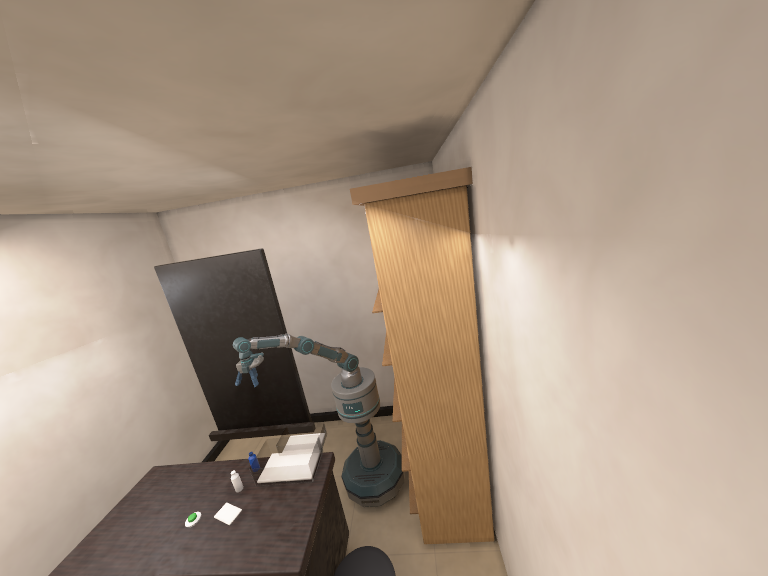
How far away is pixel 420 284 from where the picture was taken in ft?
4.451

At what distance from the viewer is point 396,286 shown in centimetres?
136.7

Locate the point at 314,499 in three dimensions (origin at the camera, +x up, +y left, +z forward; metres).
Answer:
(-1.142, 0.375, 1.478)

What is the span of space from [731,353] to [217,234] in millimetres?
3172

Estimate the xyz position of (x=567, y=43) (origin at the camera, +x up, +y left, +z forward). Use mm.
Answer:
(423, -317, 473)

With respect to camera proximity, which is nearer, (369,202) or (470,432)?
(369,202)

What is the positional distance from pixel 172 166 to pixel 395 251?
109.3 cm

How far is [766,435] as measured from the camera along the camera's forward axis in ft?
0.884

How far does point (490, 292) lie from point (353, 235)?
170.3cm

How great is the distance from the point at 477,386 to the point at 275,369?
138.3cm

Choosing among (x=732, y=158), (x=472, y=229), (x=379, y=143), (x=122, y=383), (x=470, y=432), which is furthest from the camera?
(x=122, y=383)

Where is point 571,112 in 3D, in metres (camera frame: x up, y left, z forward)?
(0.313, -0.334, 0.488)

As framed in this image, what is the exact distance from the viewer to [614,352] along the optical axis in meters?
0.465

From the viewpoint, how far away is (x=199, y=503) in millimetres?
1567

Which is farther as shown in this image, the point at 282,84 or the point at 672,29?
the point at 282,84

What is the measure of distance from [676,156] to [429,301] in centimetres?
108.9

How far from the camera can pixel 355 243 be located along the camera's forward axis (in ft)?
8.606

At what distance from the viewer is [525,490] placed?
1064mm

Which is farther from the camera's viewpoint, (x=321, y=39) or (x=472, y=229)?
(x=472, y=229)

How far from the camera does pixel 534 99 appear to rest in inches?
23.76

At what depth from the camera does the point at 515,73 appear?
673mm

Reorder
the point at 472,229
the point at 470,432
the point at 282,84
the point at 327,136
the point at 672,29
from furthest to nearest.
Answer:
1. the point at 470,432
2. the point at 472,229
3. the point at 327,136
4. the point at 282,84
5. the point at 672,29

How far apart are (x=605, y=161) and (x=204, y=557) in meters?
2.083
